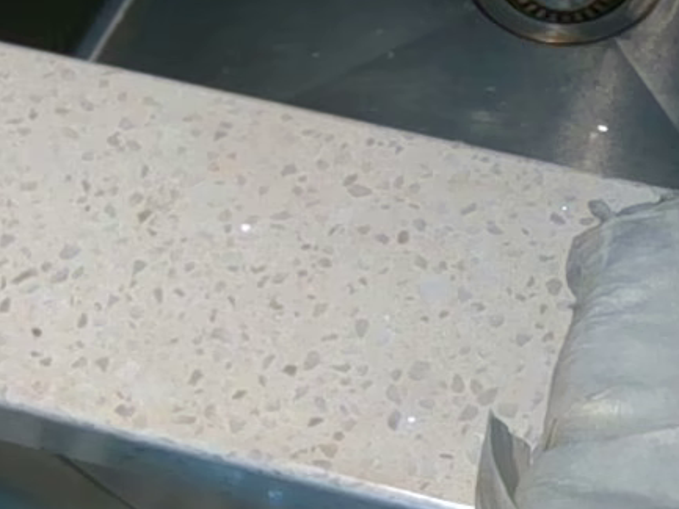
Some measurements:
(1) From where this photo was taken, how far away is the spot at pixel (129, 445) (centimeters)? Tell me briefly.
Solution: Somewhere near 25.2 cm.
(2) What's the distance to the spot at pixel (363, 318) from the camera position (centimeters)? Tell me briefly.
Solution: 25.1 cm, roughly.
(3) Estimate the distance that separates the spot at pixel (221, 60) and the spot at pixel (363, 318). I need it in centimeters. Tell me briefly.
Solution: roughly 39.0 cm
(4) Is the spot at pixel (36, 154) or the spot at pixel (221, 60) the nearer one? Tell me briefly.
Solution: The closer one is the spot at pixel (36, 154).
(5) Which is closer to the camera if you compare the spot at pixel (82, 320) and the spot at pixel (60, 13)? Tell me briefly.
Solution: The spot at pixel (82, 320), by the look of it.
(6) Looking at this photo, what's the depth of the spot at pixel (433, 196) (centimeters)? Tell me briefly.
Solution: Depth: 26.4 cm.
